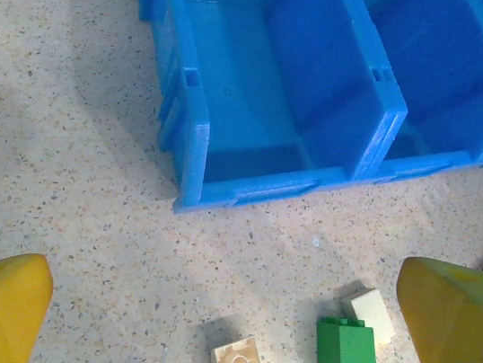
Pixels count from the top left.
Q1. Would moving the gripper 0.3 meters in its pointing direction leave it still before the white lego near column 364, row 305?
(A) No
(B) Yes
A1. A

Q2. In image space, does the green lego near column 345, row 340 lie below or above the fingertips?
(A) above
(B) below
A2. B

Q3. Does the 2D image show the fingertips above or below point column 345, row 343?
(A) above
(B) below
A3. A

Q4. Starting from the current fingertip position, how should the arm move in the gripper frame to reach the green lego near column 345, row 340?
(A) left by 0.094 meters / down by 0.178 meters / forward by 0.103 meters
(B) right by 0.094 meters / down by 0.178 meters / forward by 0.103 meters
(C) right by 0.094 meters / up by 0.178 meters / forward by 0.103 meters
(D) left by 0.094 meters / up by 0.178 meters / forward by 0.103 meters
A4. B

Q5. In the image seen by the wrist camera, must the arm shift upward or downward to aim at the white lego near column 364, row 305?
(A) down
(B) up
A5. A

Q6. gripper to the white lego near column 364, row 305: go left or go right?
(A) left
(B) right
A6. B

